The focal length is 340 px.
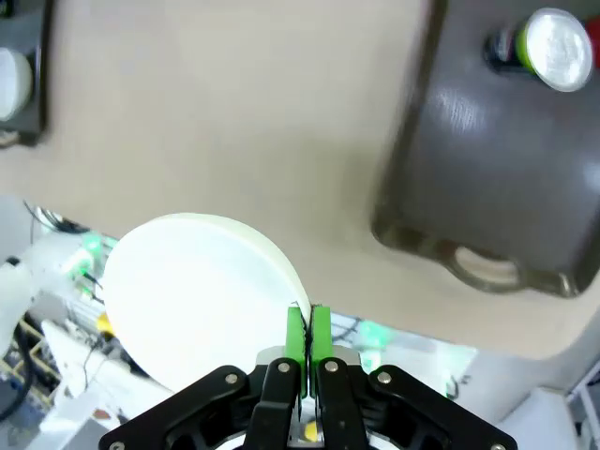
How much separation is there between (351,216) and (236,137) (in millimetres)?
151

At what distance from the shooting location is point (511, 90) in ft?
0.862

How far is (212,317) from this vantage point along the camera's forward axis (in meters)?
0.182

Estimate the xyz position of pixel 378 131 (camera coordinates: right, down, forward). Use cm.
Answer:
(7.2, -9.9, 31.9)

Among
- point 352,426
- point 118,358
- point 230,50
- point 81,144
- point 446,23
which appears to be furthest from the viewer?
point 118,358

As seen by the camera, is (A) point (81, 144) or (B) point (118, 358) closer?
(A) point (81, 144)

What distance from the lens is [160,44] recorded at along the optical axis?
1.061ft

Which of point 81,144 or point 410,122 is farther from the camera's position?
point 81,144

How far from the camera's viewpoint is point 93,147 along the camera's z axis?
406mm

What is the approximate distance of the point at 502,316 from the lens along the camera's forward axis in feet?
1.232

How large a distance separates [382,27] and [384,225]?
198 millimetres

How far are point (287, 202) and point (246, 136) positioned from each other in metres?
0.085

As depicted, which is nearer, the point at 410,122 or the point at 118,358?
the point at 410,122

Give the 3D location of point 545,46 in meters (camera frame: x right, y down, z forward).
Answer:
(0.149, -0.115, 0.150)

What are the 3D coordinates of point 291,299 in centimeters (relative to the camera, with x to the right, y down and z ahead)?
(-0.7, 3.2, 16.3)

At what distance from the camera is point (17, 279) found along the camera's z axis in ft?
1.711

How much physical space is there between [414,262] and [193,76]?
0.324 metres

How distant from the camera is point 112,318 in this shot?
174mm

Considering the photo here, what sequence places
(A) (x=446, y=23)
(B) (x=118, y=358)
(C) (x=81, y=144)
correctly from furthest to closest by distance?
(B) (x=118, y=358) > (C) (x=81, y=144) > (A) (x=446, y=23)

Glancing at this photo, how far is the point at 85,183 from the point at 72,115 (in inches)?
4.13

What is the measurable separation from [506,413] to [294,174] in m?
2.176

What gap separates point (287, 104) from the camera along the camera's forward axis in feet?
1.074

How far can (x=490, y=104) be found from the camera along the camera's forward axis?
275 mm
